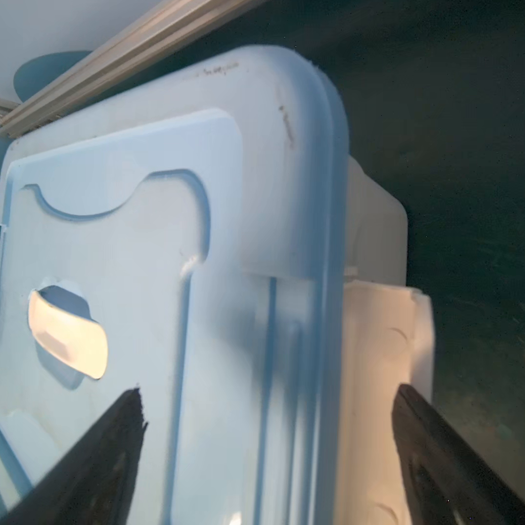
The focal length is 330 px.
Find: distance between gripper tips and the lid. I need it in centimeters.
About 7.2 centimeters straight-line.
